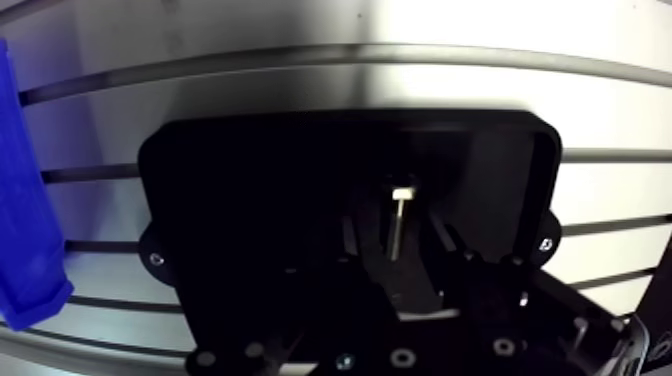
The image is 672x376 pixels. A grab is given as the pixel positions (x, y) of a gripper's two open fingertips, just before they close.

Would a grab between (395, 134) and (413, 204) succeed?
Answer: No

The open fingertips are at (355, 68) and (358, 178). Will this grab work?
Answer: Yes

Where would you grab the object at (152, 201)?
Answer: [[323, 86], [343, 164]]

